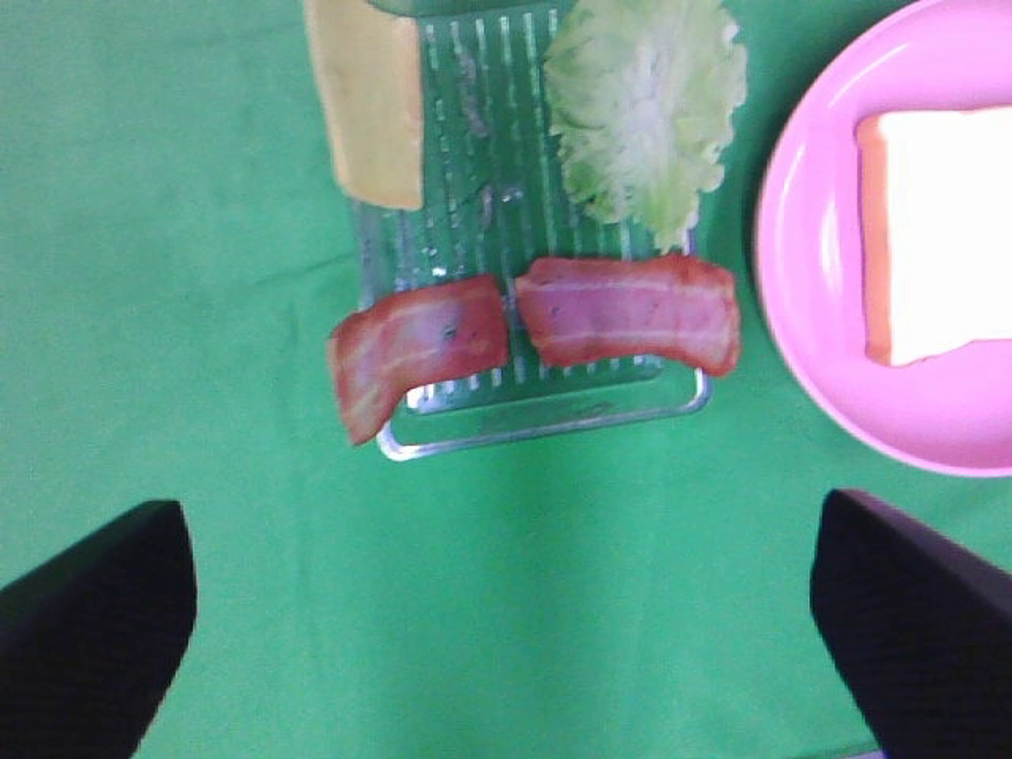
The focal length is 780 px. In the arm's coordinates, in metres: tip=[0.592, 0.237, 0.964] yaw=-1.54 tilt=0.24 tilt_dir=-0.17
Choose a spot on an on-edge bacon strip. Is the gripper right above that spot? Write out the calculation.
On-edge bacon strip: at (437, 332)
Spot straight below the gripper: (469, 347)
Offset right in the picture ~ -0.014 m
Offset up in the picture ~ 0.006 m
Picture right, in the arm's axes = (cos(yaw), sin(yaw)) = (cos(-1.54), sin(-1.54)) = (0.031, -1.000)
Picture up, in the arm's axes = (-sin(yaw), cos(yaw)) = (1.000, 0.031)
Move = offset right * picture right + offset up * picture up = -0.014 * (0.031, -1.000) + 0.006 * (1.000, 0.031) = (0.006, 0.014) m
Target = tip + move = (0.592, 0.237) + (0.006, 0.014) = (0.598, 0.251) m
Length of the move = sqrt(0.006**2 + 0.014**2) = 0.015 m
Lined up (within 0.02 m)? 0.015 < 0.02, so yes
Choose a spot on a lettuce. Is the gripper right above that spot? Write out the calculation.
Lettuce: at (644, 75)
Spot straight below the gripper: (469, 347)
Offset right in the picture ~ 0.071 m
Offset up in the picture ~ 0.116 m
Picture right, in the arm's axes = (cos(yaw), sin(yaw)) = (cos(-1.54), sin(-1.54)) = (0.031, -1.000)
Picture up, in the arm's axes = (-sin(yaw), cos(yaw)) = (1.000, 0.031)
Move = offset right * picture right + offset up * picture up = 0.071 * (0.031, -1.000) + 0.116 * (1.000, 0.031) = (0.118, -0.067) m
Target = tip + move = (0.592, 0.237) + (0.118, -0.067) = (0.710, 0.170) m
Length of the move = sqrt(0.118**2 + (-0.067)**2) = 0.136 m
Lined up (within 0.02 m)? 0.136 >= 0.02, so no
